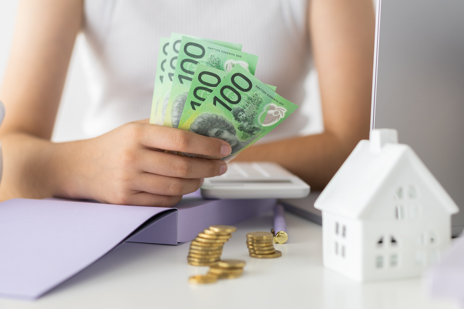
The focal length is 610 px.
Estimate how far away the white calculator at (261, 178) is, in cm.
83.0
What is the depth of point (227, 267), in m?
0.592
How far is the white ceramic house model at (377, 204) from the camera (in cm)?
55.9
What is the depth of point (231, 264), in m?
0.603
